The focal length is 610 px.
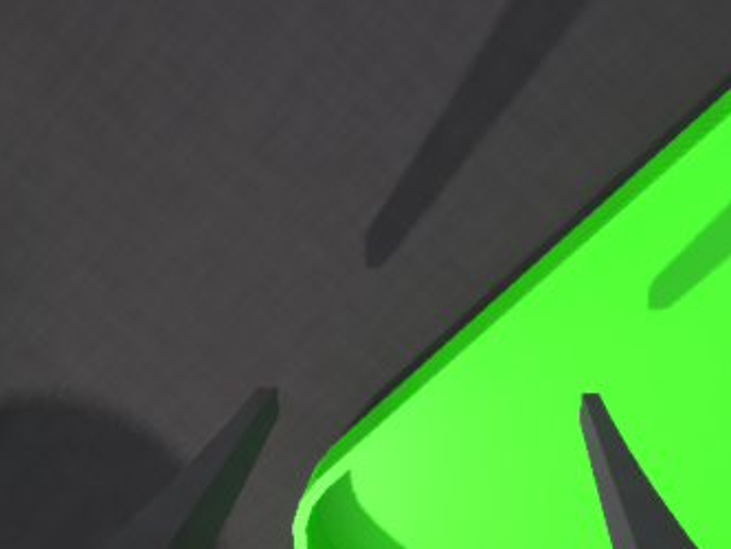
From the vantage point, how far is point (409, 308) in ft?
0.551

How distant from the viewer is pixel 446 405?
0.172 m

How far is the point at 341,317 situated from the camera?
0.568ft

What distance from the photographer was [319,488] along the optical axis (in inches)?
6.93

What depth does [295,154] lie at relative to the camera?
0.522 ft

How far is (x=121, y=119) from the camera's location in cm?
16.6

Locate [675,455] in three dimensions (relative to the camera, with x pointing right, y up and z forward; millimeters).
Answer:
(86, -50, 163)

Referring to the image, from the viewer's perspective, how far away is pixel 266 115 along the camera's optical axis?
0.515 ft

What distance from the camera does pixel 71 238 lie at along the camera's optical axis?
181 millimetres

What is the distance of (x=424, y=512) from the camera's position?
0.186 meters
